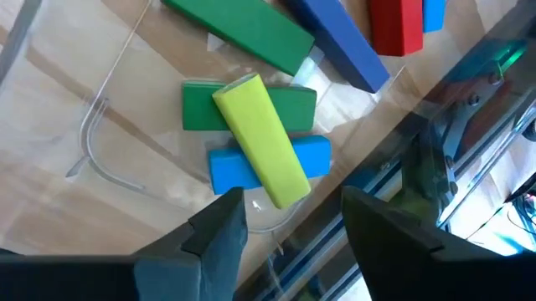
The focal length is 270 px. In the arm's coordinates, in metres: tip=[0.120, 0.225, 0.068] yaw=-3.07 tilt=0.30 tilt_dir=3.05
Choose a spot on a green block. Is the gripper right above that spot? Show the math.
Green block: at (293, 99)
Going straight down, the gripper lands at: (268, 155)
Offset right in the picture ≈ 0.018 m
Offset up in the picture ≈ 0.028 m
Picture right, in the arm's axes = (cos(yaw), sin(yaw)) = (cos(-3.07), sin(-3.07)) = (-0.997, -0.072)
Picture up, in the arm's axes = (-sin(yaw), cos(yaw)) = (0.072, -0.997)
Move = offset right * picture right + offset up * picture up = 0.018 * (-0.997, -0.072) + 0.028 * (0.072, -0.997) = (-0.016, -0.029) m
Target = tip + move = (0.120, 0.225) + (-0.016, -0.029) = (0.104, 0.196) m
Length of the move = sqrt((-0.016)^2 + (-0.029)^2) = 0.033 m
Lined up (within 0.02 m)? 0.033 >= 0.02, so no
